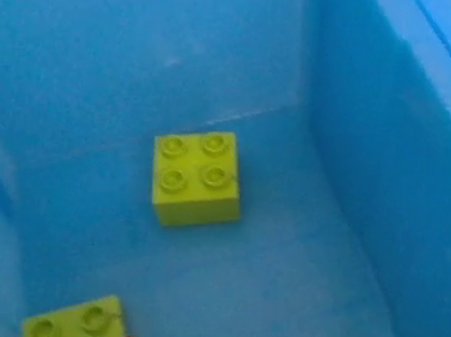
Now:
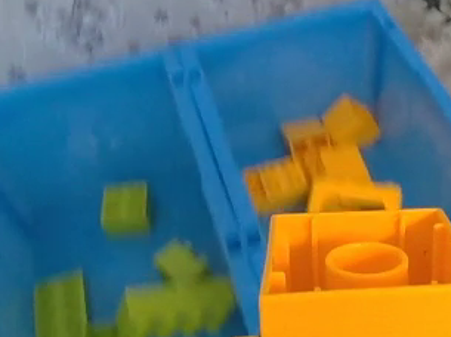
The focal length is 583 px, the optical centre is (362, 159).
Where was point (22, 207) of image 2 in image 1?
[1, 162]
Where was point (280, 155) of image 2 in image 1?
hidden
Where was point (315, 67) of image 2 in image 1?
out of view
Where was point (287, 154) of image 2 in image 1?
out of view
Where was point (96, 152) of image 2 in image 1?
[148, 70]
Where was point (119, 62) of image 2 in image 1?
out of view
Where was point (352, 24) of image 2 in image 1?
out of view
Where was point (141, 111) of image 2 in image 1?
out of view
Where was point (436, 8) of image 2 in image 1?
out of view
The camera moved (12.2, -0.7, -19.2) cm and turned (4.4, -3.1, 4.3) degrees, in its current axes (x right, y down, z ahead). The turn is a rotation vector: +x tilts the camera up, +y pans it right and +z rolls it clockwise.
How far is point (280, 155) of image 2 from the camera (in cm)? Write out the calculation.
Match in image 1: hidden, so can't triangulate
Estimated depth ~ 47.5 cm
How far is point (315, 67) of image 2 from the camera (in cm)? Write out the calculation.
Match in image 1: out of view, so can't triangulate
Estimated depth ~ 45.2 cm
